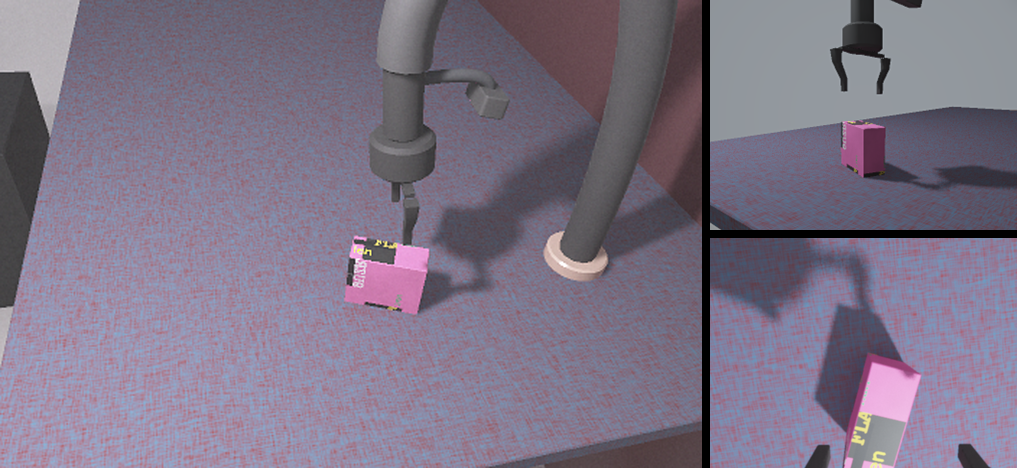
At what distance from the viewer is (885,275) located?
0.279m

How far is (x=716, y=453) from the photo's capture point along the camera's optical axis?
0.965ft

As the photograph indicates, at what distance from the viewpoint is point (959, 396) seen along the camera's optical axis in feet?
0.964

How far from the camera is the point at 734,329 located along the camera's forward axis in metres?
0.282

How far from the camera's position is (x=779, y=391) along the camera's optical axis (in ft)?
0.948

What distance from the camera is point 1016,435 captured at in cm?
30.0

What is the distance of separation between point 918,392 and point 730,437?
0.717ft

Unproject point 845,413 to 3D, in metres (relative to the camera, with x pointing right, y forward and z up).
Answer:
(-0.021, 0.293, -0.070)

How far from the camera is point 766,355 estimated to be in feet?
0.935

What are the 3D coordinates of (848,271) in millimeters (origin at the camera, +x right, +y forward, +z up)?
(-15, 278, 87)

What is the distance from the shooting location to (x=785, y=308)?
281 millimetres

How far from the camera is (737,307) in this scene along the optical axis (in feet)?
0.918

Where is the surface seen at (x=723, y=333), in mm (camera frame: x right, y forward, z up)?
(-148, 282, 20)

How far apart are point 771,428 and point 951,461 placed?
0.220 metres
